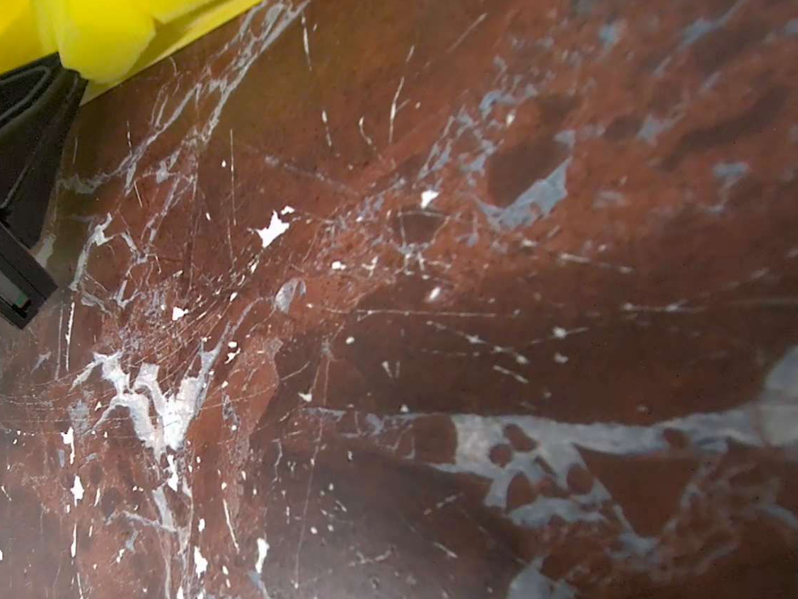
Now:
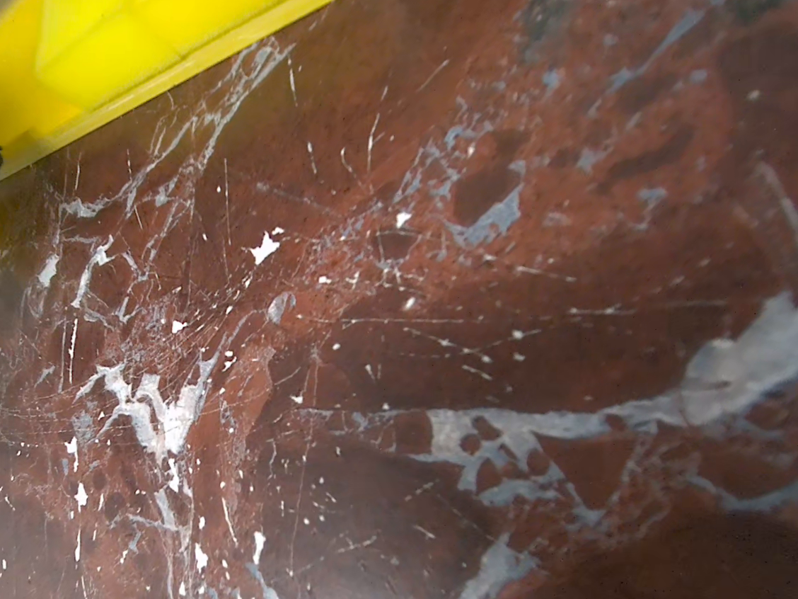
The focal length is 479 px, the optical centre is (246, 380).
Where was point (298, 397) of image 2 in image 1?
[306, 395]
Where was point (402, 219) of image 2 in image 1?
[427, 198]
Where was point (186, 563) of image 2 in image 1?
[184, 566]
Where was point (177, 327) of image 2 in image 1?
[177, 314]
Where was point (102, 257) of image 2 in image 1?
[100, 237]
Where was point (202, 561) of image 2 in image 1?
[201, 565]
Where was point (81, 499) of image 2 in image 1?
[77, 493]
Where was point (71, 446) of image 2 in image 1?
[67, 436]
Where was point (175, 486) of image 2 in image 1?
[173, 485]
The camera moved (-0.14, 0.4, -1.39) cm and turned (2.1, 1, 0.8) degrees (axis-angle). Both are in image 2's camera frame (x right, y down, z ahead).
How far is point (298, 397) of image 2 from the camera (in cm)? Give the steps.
Same point in image 1: (306, 395)
Lens distortion: small
Without the rotation = (306, 395) rotated by (-2.1, -1, -0.8) degrees = (298, 412)
Disparity in y = 412 - 397 = 15 px
Pixels from centre = 412 - 380 = 32 px
Depth = (focal length * move down - pixels from centre * move ahead) / disparity = (479 * 0.4 - 32 * (-1.39)) / 15 = (191.6 - (-44.48)) / 15 = 236.08 / 15 = 15.7 cm
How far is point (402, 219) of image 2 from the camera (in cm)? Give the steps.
Same point in image 1: (427, 198)
Lens distortion: small, but non-square pixels can throw off triangulation
Depth by eye ~ 14.5 cm
